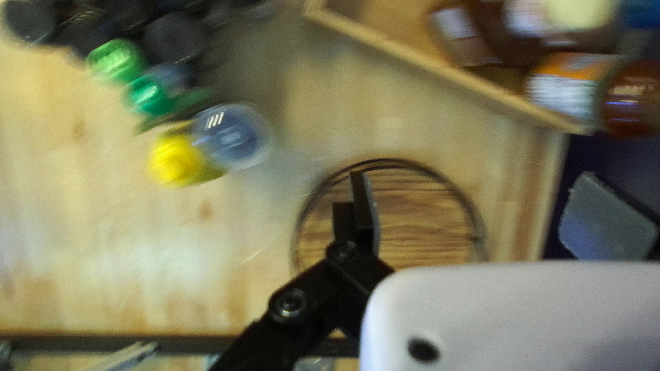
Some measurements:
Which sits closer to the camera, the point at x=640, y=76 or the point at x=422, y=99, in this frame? The point at x=640, y=76, I think.
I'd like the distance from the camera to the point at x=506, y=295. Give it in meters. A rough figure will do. The point at x=506, y=295 sits about 0.07 m away.
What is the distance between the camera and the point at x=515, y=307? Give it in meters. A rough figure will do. 0.07 m from the camera.
